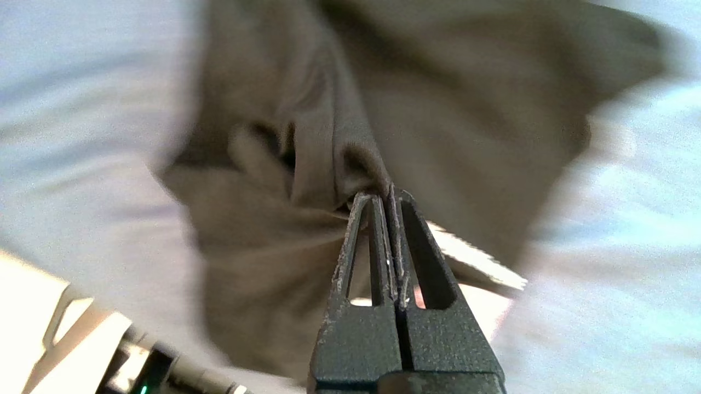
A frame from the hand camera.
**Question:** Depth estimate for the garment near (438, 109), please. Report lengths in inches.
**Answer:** The camera is 8.1 in from the garment near (438, 109).

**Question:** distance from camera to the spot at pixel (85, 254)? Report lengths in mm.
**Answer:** 249 mm from the camera.

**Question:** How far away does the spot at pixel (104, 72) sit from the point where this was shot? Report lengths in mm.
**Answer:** It's 220 mm away.

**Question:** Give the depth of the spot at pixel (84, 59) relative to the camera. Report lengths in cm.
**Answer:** Roughly 21.7 cm from the viewpoint.

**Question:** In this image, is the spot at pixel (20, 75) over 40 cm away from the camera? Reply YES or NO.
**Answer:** NO.

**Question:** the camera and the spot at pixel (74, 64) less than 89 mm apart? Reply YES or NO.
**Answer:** NO.

